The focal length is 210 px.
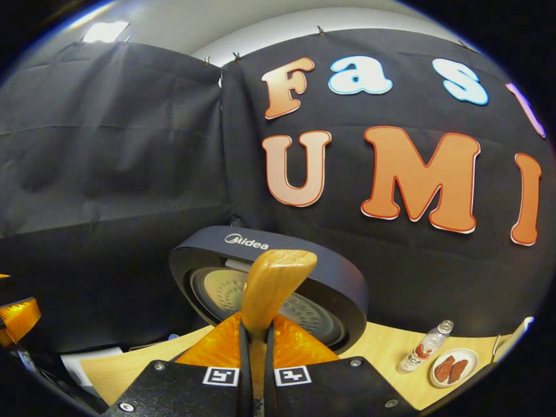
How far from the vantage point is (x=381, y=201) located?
58.9cm

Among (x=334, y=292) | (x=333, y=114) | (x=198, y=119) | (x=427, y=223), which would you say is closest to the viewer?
(x=334, y=292)

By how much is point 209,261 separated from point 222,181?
923 millimetres

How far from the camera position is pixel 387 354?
37.0 cm

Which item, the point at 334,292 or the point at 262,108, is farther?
the point at 262,108

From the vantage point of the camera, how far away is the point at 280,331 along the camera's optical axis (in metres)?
0.100

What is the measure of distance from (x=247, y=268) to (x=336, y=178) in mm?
612

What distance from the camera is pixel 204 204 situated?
931mm

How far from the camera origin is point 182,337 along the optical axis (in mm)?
423

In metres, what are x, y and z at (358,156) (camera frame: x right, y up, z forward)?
(0.268, 0.194, 0.626)

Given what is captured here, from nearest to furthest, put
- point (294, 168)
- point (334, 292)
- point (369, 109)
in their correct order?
point (334, 292) → point (369, 109) → point (294, 168)

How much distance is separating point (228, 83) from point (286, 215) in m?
0.949

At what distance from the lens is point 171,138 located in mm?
789

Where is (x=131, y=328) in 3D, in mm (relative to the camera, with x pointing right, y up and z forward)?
(-663, -629, 623)

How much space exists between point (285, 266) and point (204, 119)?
109.8cm

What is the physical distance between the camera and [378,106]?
55.2 centimetres

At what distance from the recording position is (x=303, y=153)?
2.539 feet

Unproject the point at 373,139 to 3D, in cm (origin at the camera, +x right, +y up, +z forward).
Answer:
(31.1, 25.0, 58.1)

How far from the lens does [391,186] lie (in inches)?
22.18

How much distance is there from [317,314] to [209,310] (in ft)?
0.583

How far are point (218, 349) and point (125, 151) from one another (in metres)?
0.834

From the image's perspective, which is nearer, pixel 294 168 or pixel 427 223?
pixel 427 223

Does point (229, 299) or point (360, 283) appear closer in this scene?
point (360, 283)
